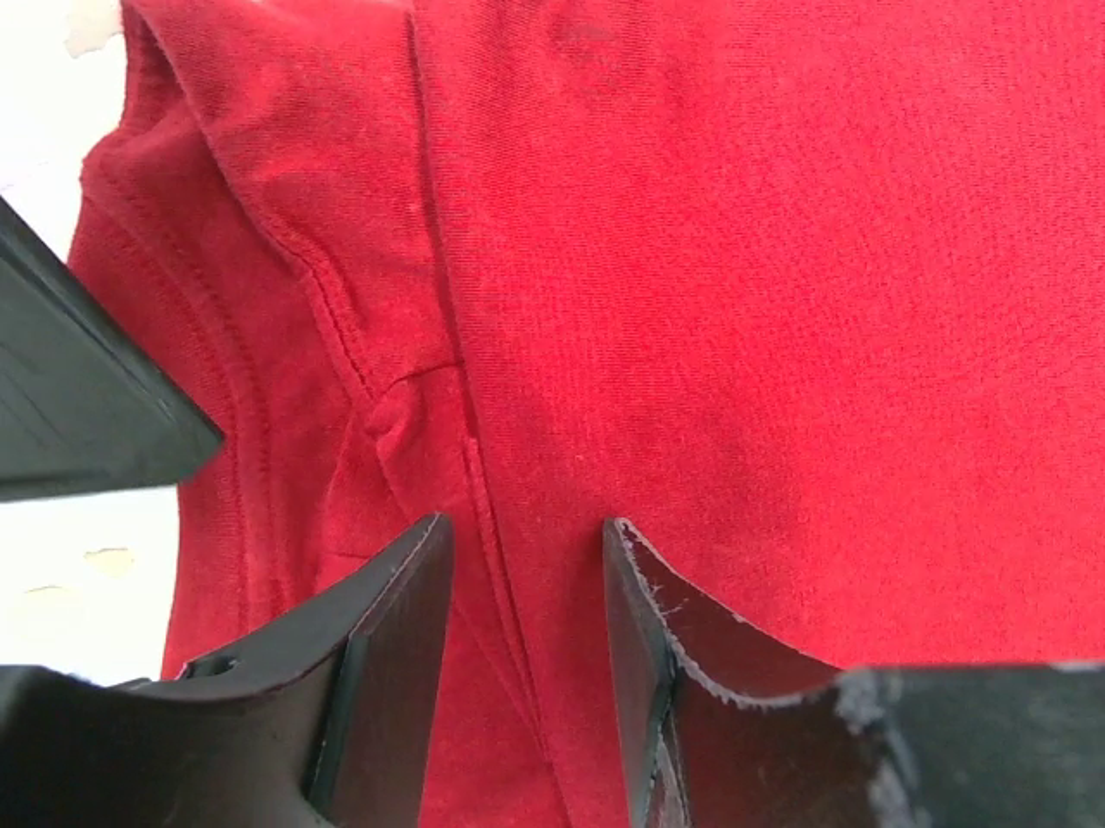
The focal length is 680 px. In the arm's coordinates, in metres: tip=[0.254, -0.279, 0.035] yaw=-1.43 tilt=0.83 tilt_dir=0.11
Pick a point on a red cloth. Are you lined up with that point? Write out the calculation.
Red cloth: pixel (734, 276)
Going straight down, the gripper lands at: (526, 526)
Gap right in the picture ≈ 0.047 m
Gap up in the picture ≈ 0.057 m
Picture right, in the arm's axes = (cos(yaw), sin(yaw)) = (cos(-1.43), sin(-1.43)) = (0.140, -0.990)
Picture up, in the arm's axes = (-sin(yaw), cos(yaw)) = (0.990, 0.140)
Move = gap right × picture right + gap up × picture up = 0.047 × (0.140, -0.990) + 0.057 × (0.990, 0.140) = (0.063, -0.039) m
New position = tip + move = (0.254, -0.279) + (0.063, -0.039) = (0.317, -0.318) m
Distance to move = √(0.063² + (-0.039)²) = 0.074 m
Lined up (within 0.02 m)? 0.074 ≥ 0.02, so no
